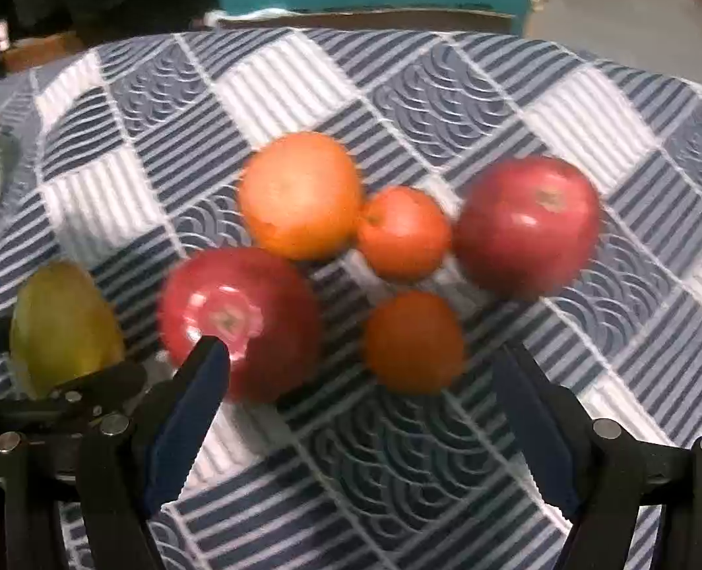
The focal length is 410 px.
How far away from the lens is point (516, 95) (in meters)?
0.223

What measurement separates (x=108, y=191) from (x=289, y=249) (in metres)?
0.147

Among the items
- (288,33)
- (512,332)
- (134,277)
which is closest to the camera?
(512,332)

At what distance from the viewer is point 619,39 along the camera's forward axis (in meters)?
0.744

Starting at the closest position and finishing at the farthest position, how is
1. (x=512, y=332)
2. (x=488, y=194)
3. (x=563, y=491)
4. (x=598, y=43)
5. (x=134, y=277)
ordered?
(x=563, y=491) < (x=488, y=194) < (x=512, y=332) < (x=134, y=277) < (x=598, y=43)

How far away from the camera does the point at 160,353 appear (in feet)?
0.665

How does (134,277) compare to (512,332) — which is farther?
(134,277)

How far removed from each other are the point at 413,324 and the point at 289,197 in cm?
7.6

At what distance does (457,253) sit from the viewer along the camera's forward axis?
188 mm

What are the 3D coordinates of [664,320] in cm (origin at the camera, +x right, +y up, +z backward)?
(17.3, -2.6, -17.7)

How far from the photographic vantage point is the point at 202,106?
24.9cm

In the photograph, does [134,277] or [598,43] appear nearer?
[134,277]

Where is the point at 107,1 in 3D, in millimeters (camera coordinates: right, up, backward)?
(-363, 399, -406)

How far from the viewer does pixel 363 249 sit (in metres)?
0.190

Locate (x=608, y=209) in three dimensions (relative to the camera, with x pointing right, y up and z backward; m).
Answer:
(0.154, 0.041, -0.206)

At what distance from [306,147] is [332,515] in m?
0.169

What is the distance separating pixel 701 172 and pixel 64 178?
445mm

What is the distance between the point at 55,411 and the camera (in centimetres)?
10.8

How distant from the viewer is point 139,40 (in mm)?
267

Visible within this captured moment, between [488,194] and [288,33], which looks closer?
[488,194]

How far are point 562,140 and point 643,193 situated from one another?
2.53 inches

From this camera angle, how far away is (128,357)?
20.2 centimetres

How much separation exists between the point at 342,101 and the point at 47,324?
0.688 ft
